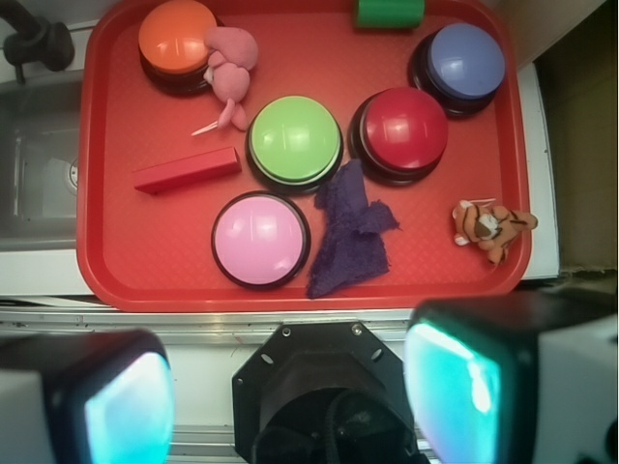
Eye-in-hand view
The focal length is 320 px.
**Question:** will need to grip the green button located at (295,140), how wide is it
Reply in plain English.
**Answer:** The estimated width of the green button located at (295,140) is 8.0cm.

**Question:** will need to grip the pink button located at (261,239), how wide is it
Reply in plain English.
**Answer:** The estimated width of the pink button located at (261,239) is 8.1cm.

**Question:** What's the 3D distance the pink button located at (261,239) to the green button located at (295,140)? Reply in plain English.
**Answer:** The pink button located at (261,239) and the green button located at (295,140) are 8.5cm apart.

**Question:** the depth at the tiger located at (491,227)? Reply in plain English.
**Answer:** In camera coordinates, the tiger located at (491,227) has a depth of 26.1cm.

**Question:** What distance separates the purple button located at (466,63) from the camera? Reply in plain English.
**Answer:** The camera's distance to the purple button located at (466,63) comes out to 26.7cm.

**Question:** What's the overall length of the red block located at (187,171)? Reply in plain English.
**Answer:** Along its longest axis, the red block located at (187,171) measures 8.9cm.

